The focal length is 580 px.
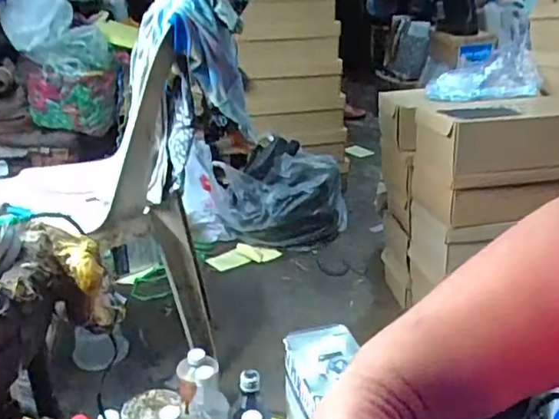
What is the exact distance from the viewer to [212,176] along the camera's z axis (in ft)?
5.851

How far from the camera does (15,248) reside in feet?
1.634

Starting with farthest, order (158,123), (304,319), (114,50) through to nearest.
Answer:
1. (114,50)
2. (304,319)
3. (158,123)

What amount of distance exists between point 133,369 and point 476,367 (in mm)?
1025

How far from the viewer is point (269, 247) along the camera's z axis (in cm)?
166.2

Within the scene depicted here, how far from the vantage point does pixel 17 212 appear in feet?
1.888

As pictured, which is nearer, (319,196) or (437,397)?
(437,397)

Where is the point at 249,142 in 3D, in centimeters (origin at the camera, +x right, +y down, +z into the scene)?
(-5.5, -12.5, 107.1)

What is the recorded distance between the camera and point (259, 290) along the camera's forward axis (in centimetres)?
148.9

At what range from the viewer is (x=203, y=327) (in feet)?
3.661

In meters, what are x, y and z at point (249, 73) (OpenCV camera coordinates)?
(-0.100, -0.446, 1.873)

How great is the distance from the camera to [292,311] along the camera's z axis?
1447mm

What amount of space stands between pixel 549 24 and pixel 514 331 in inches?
44.72

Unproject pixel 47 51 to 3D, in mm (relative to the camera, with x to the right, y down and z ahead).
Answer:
(-671, -458, 1643)

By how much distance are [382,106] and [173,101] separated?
510 mm

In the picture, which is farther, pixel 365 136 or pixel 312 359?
pixel 365 136

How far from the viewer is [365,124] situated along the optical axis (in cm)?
276.3

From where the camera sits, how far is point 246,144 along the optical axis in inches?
42.66

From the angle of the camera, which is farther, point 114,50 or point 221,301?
point 114,50

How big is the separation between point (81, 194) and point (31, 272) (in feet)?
2.305

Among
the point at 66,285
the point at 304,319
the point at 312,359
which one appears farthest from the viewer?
the point at 304,319

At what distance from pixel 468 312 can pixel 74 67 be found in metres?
1.577

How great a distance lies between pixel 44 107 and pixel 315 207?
848 mm
